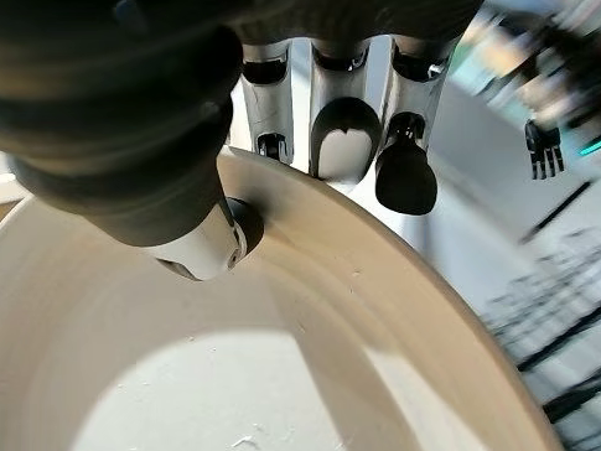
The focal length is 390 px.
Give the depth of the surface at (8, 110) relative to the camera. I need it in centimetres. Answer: About 4.8 centimetres.
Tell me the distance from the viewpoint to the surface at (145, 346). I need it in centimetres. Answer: Roughly 16.2 centimetres from the viewpoint.
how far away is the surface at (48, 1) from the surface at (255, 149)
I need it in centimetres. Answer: Around 10.4 centimetres, point to point.
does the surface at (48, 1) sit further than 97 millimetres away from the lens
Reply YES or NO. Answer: NO
